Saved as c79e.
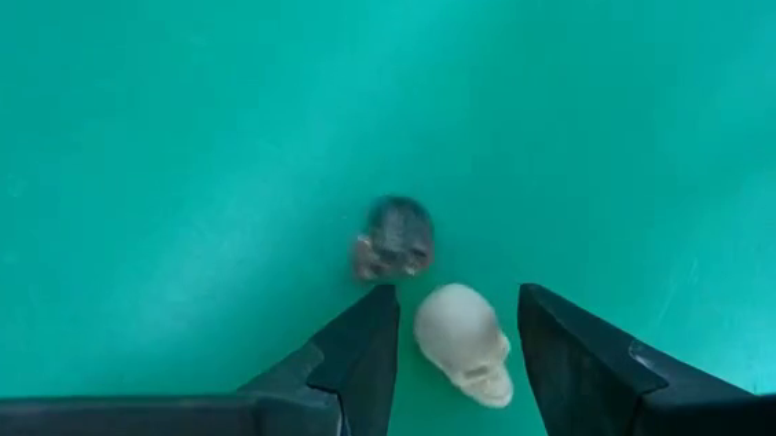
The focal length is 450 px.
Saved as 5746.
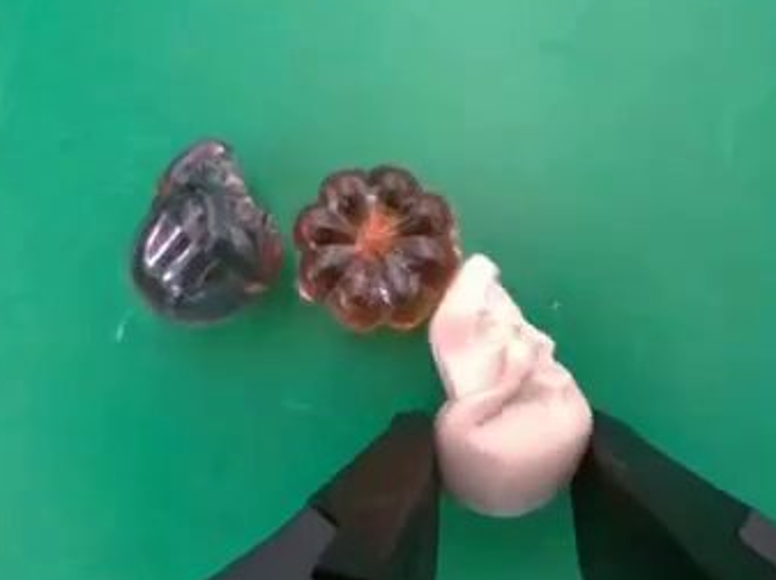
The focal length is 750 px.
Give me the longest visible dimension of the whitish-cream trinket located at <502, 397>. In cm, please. approximately 3.0 centimeters
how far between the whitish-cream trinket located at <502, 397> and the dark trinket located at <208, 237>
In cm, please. approximately 4.4 centimeters
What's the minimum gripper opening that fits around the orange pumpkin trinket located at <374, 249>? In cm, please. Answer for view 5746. approximately 2.3 centimeters
